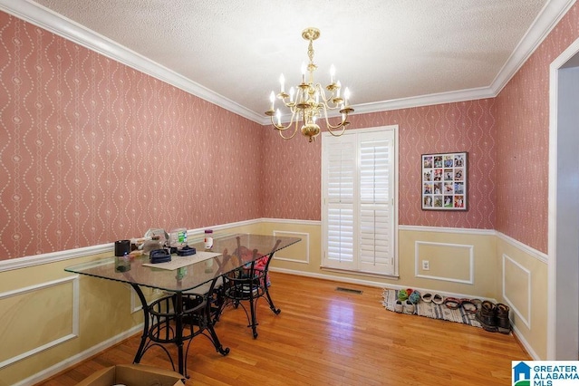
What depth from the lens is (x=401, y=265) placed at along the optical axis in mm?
3650

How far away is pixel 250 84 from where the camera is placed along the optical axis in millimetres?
3130

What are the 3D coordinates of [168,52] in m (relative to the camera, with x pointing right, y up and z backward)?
(-1.09, 1.27, -2.42)

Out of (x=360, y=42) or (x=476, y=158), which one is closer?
(x=360, y=42)

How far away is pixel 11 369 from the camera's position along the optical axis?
1740 mm

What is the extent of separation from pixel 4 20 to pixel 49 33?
239mm

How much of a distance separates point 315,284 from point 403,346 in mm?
1642

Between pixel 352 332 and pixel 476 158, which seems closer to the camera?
pixel 352 332

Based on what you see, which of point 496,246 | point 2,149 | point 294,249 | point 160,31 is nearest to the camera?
point 2,149

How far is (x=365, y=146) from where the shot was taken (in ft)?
12.6

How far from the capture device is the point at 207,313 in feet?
6.91

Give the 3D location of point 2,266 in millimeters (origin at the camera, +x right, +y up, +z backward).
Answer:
(-1823, -469, -1701)

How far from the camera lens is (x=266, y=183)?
14.9ft

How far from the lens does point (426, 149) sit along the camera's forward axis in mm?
3535

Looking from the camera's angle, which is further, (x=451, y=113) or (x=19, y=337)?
(x=451, y=113)

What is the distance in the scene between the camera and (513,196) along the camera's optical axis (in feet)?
8.66

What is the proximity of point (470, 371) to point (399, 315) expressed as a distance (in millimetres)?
927

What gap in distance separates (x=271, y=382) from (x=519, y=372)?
5.70 feet

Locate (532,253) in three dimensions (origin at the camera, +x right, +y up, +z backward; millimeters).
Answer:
(1978, -491, -2175)

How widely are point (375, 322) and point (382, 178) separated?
6.10 feet

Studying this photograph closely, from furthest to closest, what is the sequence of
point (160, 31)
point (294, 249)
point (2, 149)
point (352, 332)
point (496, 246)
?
point (294, 249), point (496, 246), point (352, 332), point (160, 31), point (2, 149)

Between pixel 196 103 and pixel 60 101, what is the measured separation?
1400 mm

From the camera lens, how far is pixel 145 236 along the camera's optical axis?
2.44 metres
